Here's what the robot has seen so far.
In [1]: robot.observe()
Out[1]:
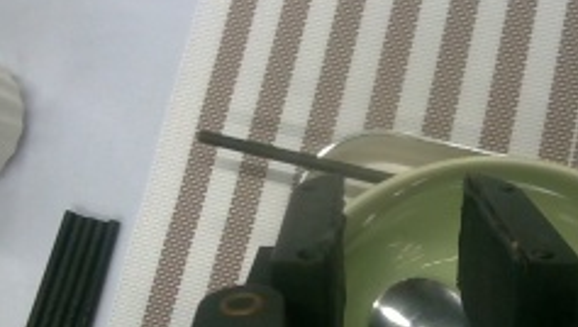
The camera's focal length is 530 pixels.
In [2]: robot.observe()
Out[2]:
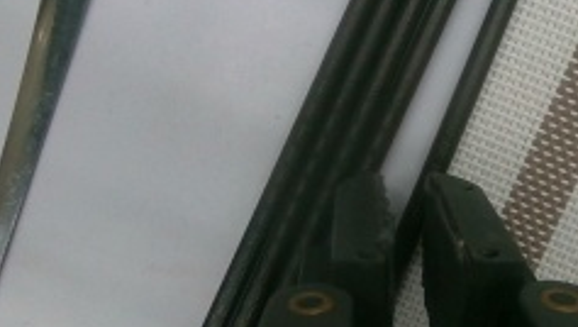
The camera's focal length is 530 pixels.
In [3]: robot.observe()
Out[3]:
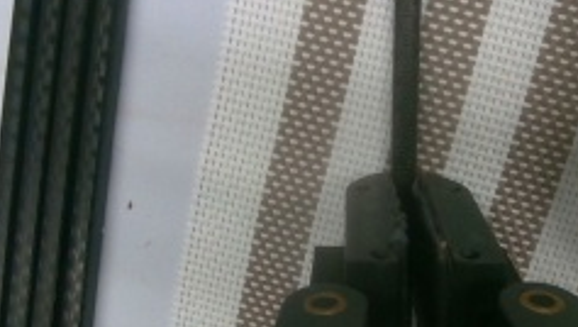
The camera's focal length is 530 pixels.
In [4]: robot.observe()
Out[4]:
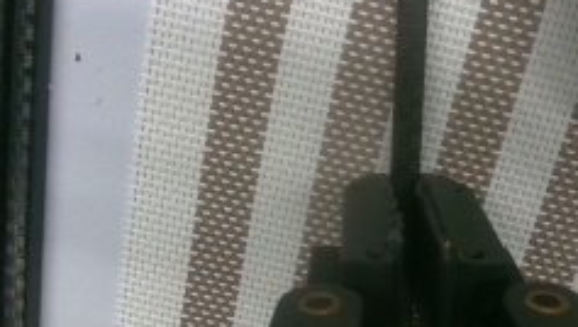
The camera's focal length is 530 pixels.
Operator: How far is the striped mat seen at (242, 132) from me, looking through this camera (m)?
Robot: around 0.107 metres
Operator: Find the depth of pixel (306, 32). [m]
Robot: around 0.100 metres
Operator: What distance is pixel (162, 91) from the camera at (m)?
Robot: around 0.108 metres
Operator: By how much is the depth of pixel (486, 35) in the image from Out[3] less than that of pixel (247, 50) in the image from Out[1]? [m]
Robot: 0.130 metres
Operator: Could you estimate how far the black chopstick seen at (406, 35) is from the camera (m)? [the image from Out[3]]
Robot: around 0.098 metres
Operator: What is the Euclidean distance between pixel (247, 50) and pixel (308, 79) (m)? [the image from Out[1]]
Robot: around 0.029 metres
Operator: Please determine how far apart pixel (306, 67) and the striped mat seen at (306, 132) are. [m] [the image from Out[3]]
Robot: around 0.013 metres
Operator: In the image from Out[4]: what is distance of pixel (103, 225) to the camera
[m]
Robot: around 0.117 metres
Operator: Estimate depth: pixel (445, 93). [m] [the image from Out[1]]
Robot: around 0.204 metres
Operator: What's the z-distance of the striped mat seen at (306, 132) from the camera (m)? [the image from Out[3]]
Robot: around 0.107 metres
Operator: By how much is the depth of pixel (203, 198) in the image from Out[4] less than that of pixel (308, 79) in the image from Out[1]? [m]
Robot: 0.106 metres
